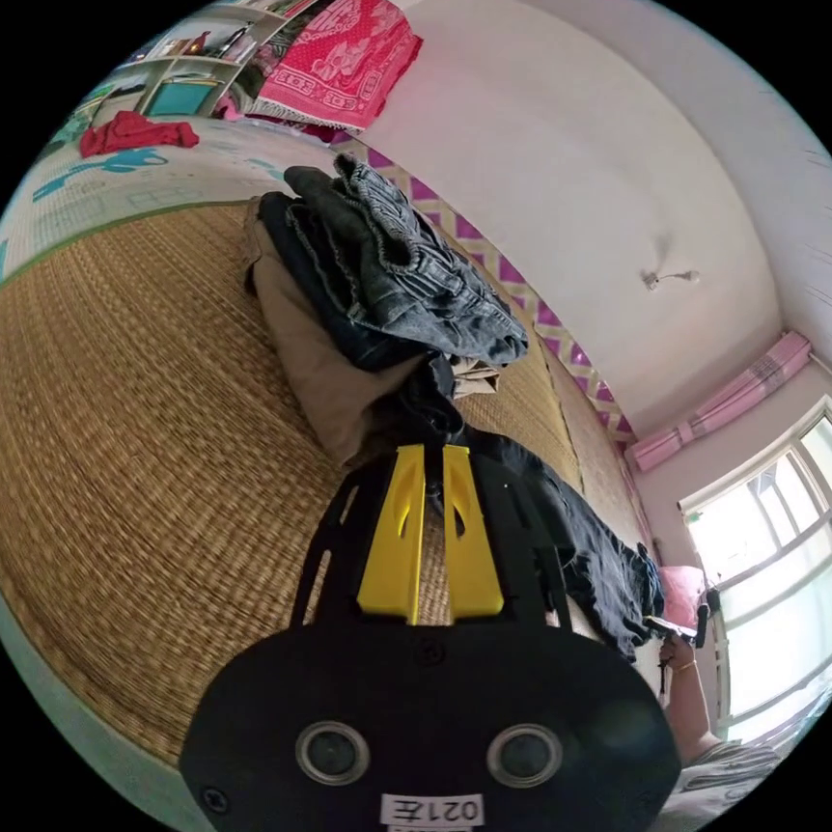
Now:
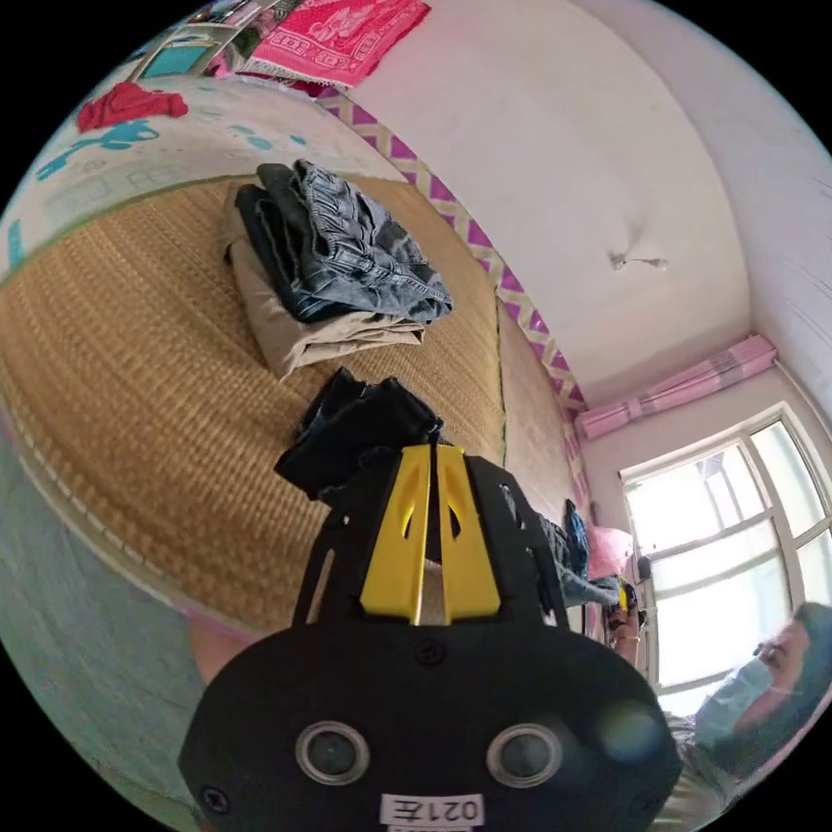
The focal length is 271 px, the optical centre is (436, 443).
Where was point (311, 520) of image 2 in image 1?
hidden
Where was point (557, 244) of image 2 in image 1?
[589, 271]
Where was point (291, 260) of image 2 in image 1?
[344, 278]
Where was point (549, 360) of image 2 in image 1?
[594, 393]
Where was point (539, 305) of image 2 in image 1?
[578, 337]
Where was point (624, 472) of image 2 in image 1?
[684, 502]
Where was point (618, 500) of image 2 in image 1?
[680, 533]
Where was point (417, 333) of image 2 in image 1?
[491, 379]
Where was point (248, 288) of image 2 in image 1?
[281, 323]
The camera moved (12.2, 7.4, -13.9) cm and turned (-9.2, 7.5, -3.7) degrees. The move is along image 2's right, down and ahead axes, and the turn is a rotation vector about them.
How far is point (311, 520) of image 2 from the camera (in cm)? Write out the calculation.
Same point in image 1: hidden, so can't triangulate
Depth ~ 38.3 cm
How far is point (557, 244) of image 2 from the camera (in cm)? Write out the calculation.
Same point in image 1: (589, 271)
Lens distortion: too large to triangulate
Depth ~ 195.6 cm
